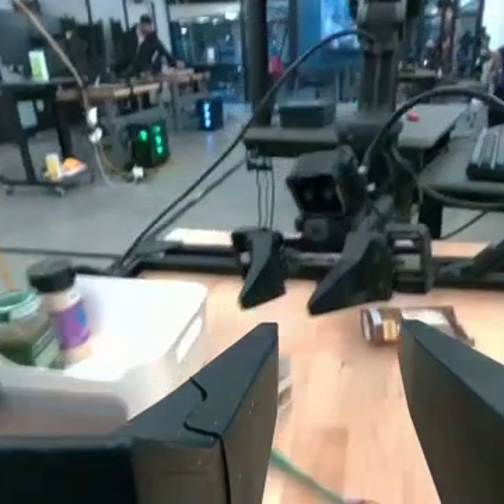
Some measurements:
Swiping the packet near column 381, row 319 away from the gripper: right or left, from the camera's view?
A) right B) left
A)
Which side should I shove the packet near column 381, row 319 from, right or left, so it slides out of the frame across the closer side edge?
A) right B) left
B)
